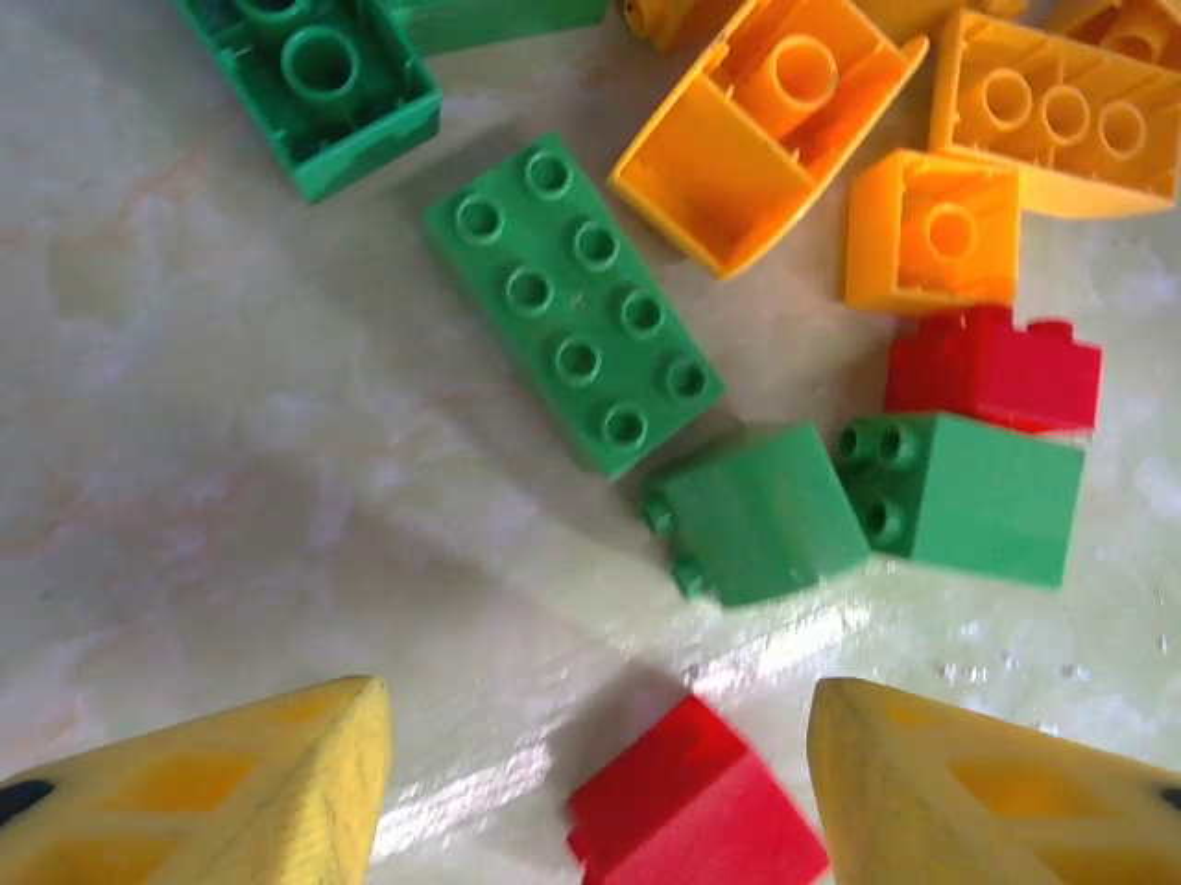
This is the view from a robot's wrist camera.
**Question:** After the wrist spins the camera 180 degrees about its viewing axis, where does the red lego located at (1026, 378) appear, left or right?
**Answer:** left

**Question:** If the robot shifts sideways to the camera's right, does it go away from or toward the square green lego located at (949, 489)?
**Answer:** toward

